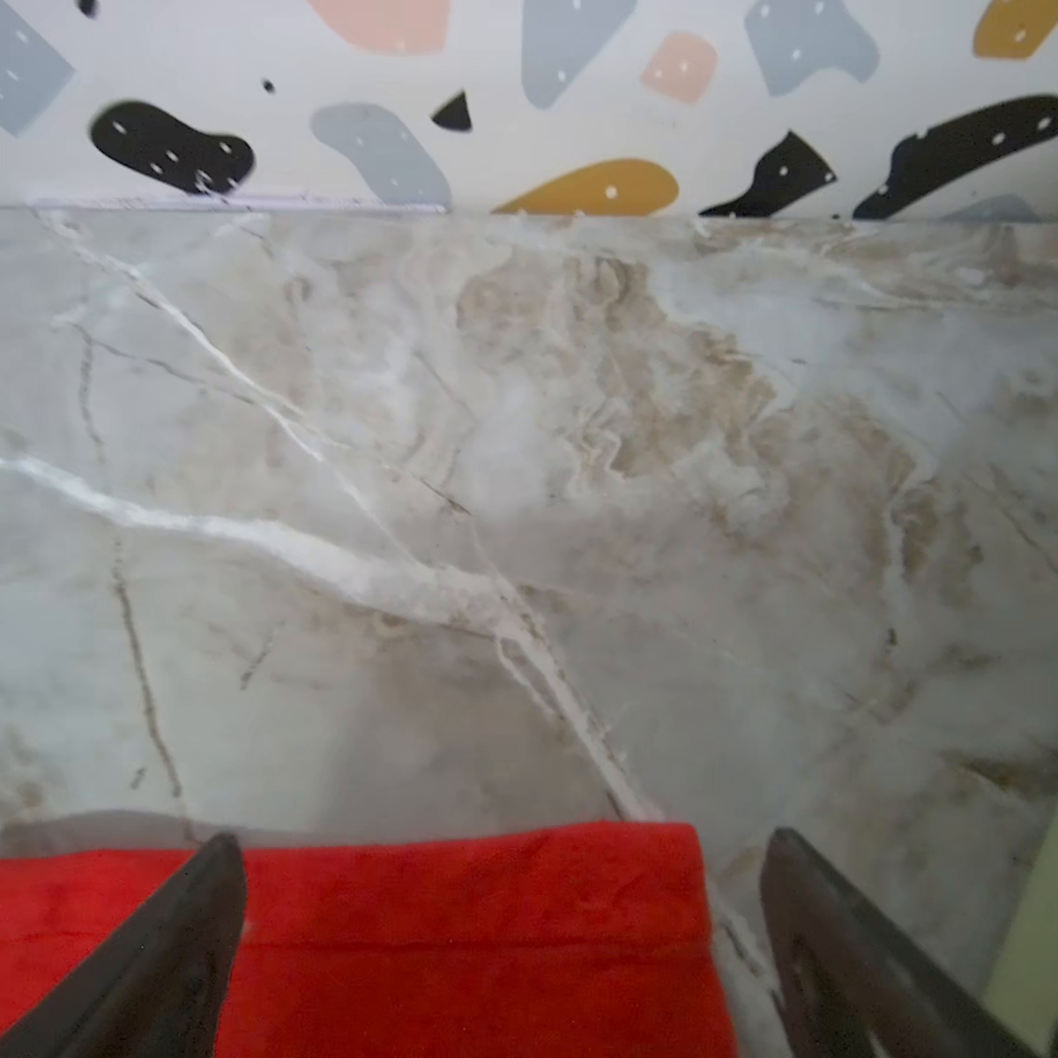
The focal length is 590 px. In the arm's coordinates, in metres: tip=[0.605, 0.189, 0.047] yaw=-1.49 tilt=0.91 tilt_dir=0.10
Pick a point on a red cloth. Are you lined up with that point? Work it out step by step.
Red cloth: pixel (526, 945)
Where the gripper would land if it went straight down: (501, 854)
Gap right in the image ≈ 0.004 m
Gap up in the image ≈ -0.014 m
Image right, in the arm's axes = (cos(yaw), sin(yaw)) = (cos(-1.49), sin(-1.49)) = (0.081, -0.997)
Image up, in the arm's axes = (-sin(yaw), cos(yaw)) = (0.997, 0.081)
Move = gap right · image right + gap up · image up = 0.004 · (0.081, -0.997) + (-0.014) · (0.997, 0.081) = (-0.014, -0.005) m
Goal = tip + move = (0.605, 0.189) + (-0.014, -0.005) = (0.591, 0.184) m
Length of the move = √((-0.014)² + (-0.005)²) = 0.015 m
Lined up (within 0.02 m)? 0.015 < 0.02, so yes
